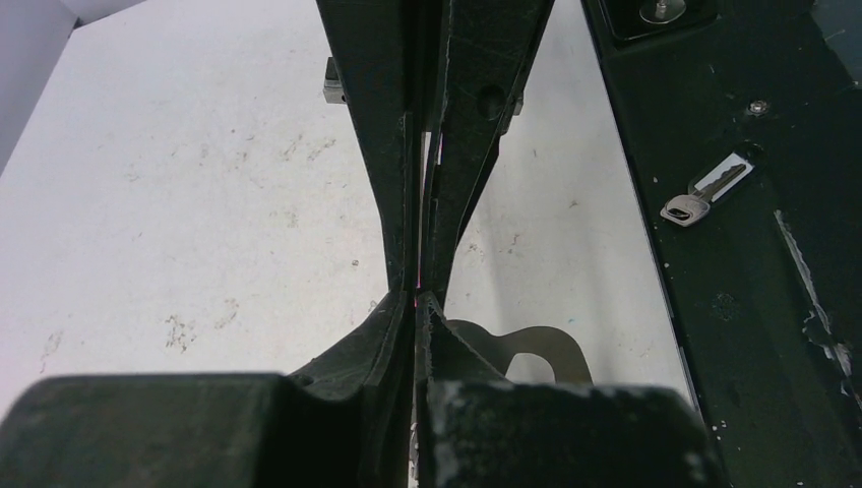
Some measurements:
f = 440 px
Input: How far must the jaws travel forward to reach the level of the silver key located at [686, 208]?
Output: 4.0 in along the approach axis.
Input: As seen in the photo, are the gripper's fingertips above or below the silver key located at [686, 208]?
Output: In the photo, the gripper's fingertips are below the silver key located at [686, 208].
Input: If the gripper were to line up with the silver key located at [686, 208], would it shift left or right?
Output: Pretty sure it's right.
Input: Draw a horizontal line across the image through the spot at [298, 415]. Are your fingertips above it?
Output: Yes.
